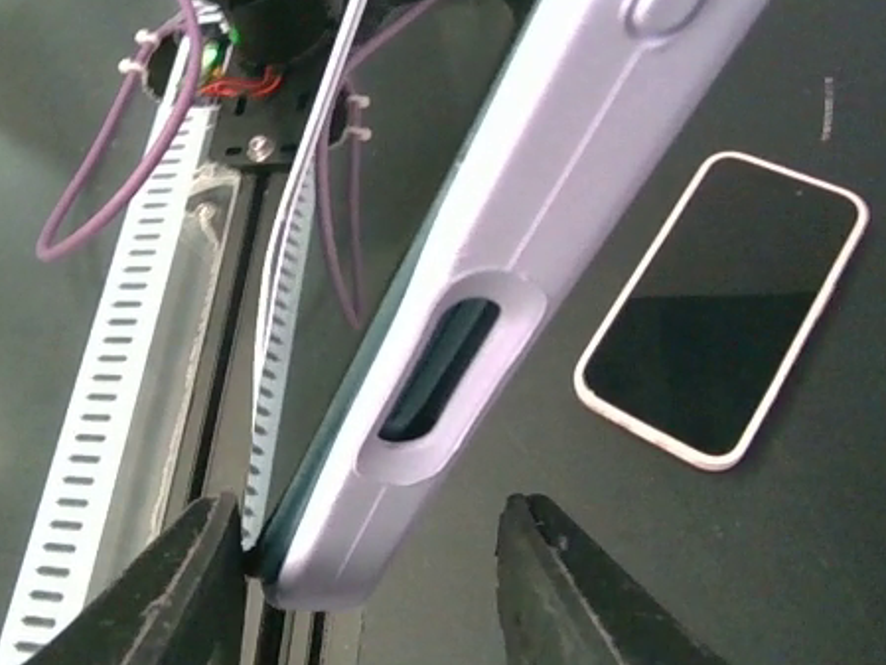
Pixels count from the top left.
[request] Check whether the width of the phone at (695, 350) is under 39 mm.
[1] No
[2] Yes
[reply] 1
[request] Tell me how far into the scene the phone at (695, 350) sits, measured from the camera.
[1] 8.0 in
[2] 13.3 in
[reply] 2
